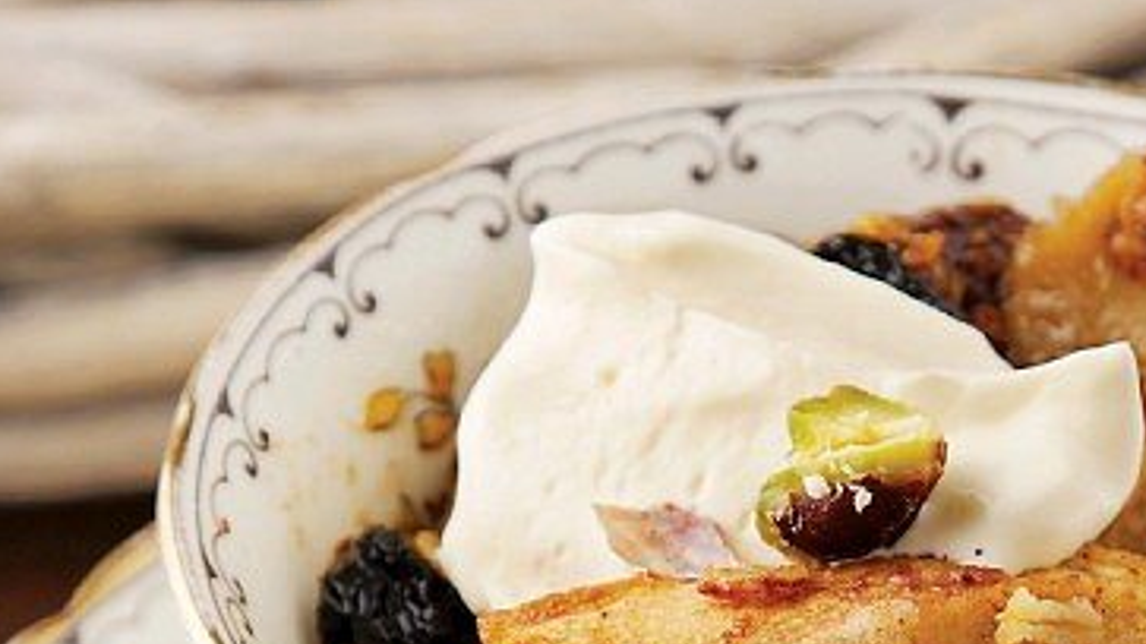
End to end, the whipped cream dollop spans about 0.046 m.
